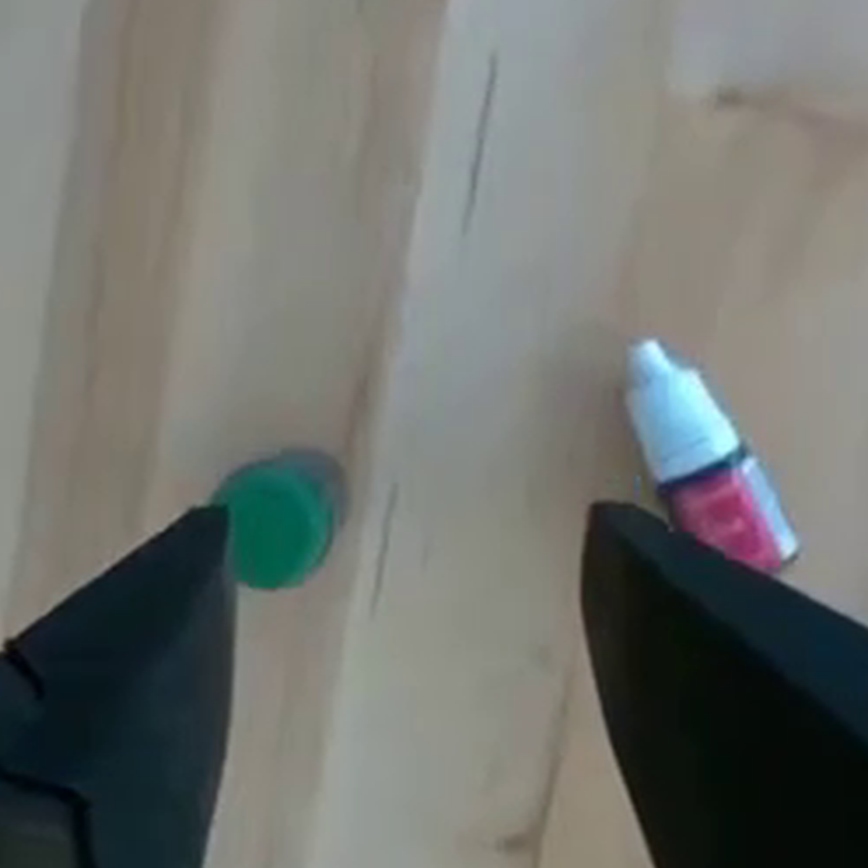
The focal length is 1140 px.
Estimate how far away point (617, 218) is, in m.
0.22
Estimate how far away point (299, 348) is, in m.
0.23
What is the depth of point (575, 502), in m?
0.22
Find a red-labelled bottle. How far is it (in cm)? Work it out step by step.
Location: (708, 477)
Edge pixels: (657, 482), (741, 440)
Size in the image = √((741 - 657)² + (482 - 440)²) = 94 px
True size ≈ 1.7 cm
Distance = focal length · true size / size in the image = 1140 · 1.7 / 94 = 20.6 cm
